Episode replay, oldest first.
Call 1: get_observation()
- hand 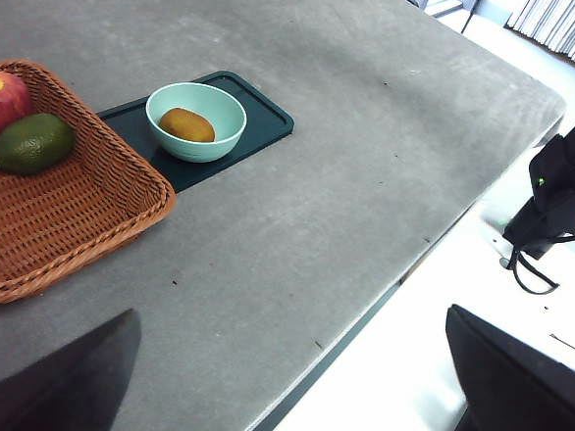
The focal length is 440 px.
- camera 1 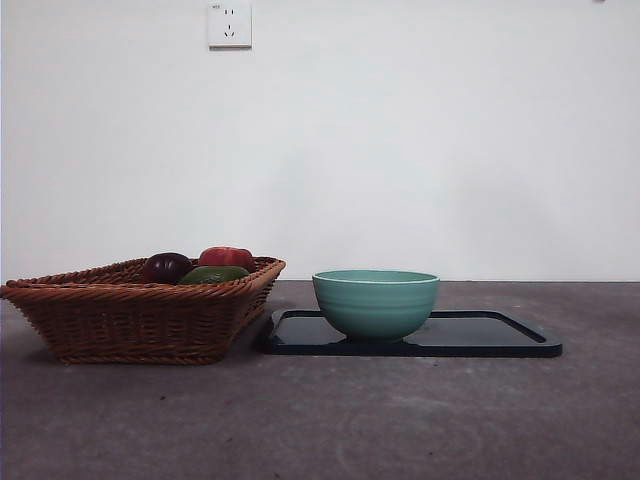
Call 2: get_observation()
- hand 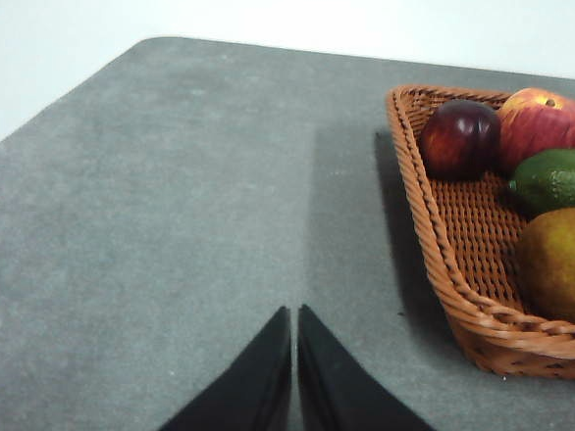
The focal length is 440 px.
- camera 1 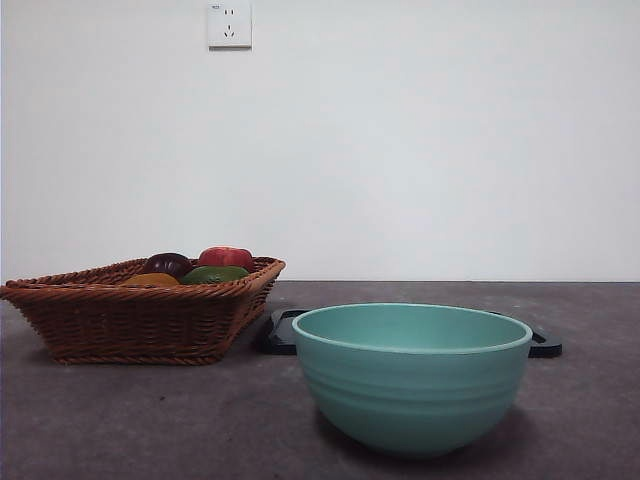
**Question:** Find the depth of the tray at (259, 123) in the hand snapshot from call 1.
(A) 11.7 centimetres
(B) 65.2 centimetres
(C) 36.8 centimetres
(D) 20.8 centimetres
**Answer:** (B) 65.2 centimetres

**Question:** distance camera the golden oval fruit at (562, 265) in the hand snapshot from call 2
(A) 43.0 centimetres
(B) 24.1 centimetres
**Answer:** (B) 24.1 centimetres

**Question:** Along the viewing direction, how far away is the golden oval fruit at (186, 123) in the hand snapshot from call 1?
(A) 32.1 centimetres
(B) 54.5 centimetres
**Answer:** (B) 54.5 centimetres

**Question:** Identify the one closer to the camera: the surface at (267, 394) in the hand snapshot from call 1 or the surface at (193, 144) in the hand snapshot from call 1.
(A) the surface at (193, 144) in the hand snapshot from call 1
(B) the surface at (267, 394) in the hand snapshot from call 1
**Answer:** (B) the surface at (267, 394) in the hand snapshot from call 1

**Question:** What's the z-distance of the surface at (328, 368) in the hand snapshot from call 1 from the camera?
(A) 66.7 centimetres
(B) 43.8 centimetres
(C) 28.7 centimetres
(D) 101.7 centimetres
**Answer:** (B) 43.8 centimetres

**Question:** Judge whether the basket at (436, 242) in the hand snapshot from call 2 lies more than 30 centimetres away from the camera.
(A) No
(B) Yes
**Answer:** (A) No

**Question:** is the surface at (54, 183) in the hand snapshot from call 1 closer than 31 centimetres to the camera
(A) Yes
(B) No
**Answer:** (B) No

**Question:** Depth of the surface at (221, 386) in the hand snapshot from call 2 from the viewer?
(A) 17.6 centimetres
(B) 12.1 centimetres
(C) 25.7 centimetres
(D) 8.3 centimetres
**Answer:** (D) 8.3 centimetres

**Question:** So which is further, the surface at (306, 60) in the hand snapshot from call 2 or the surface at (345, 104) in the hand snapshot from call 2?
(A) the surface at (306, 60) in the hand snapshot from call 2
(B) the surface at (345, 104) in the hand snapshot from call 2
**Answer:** (A) the surface at (306, 60) in the hand snapshot from call 2

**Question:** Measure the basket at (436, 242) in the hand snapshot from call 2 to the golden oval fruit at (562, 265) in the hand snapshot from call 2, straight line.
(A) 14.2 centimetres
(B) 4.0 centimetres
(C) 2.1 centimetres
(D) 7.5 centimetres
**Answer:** (D) 7.5 centimetres

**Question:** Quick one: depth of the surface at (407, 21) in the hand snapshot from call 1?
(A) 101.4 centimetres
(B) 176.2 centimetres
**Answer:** (A) 101.4 centimetres

